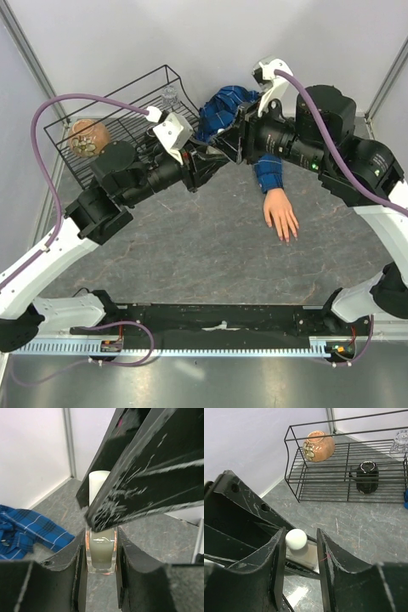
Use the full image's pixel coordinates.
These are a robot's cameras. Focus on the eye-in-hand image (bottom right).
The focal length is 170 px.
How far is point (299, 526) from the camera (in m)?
0.704
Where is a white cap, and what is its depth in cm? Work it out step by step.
Location: (296, 539)
Edges: (293, 529), (300, 549)
Apparent size = √((300 - 293)² + (549 - 529)²) = 21 px
True size ≈ 2.0 cm
Distance from the camera = focal length × true size / apparent size = 170 × 2.0 / 21 = 16.2 cm
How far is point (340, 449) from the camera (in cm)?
84.3
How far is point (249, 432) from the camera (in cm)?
68.6
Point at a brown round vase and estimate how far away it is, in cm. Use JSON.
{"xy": [318, 446], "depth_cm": 61.5}
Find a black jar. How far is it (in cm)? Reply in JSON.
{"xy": [367, 476], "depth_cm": 59.5}
